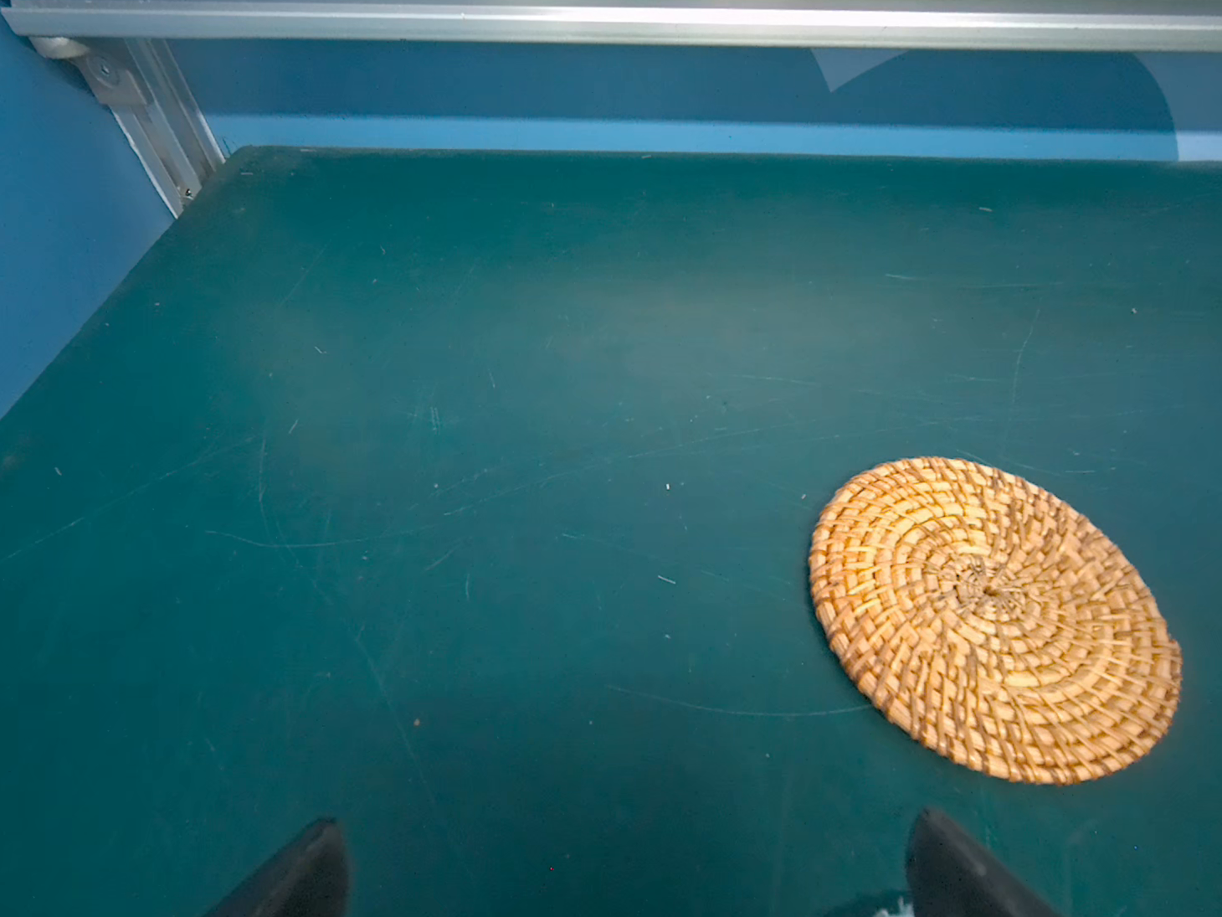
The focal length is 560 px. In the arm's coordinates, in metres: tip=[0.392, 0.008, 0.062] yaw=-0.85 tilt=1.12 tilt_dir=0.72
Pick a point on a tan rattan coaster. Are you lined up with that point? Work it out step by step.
Tan rattan coaster: at (988, 615)
Where the gripper would land if it went straight down: (618, 880)
Error right in the image ~ 0.113 m
Error up in the image ~ 0.063 m
Image right, in the arm's axes = (cos(yaw), sin(yaw)) = (cos(-0.85), sin(-0.85)) = (0.660, -0.751)
Image up, in the arm's axes = (-sin(yaw), cos(yaw)) = (0.751, 0.660)
Move = error right * image right + error up * image up = 0.113 * (0.660, -0.751) + 0.063 * (0.751, 0.660) = (0.122, -0.043) m
New position = tip + move = (0.392, 0.008) + (0.122, -0.043) = (0.514, -0.035) m
Length of the move = sqrt(0.122**2 + (-0.043)**2) = 0.129 m
Lined up (within 0.02 m)? 0.129 >= 0.02, so no
